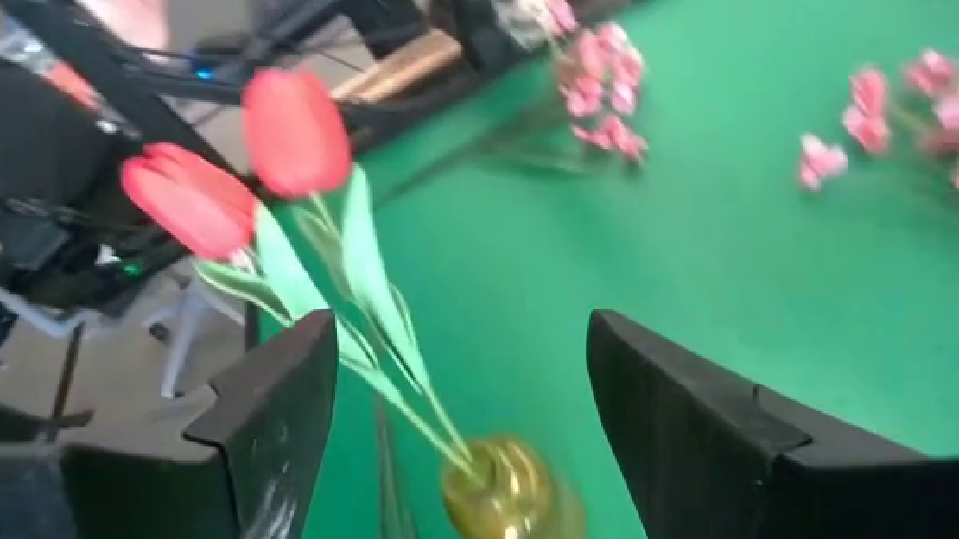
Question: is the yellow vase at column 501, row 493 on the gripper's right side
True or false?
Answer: True

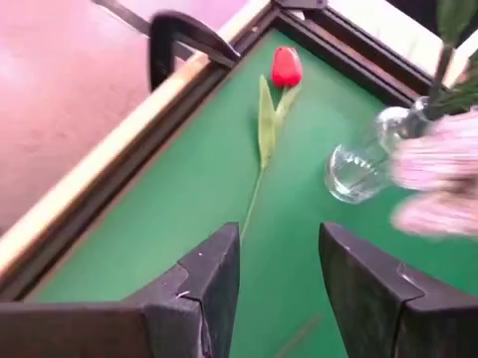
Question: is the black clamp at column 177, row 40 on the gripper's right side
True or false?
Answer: False

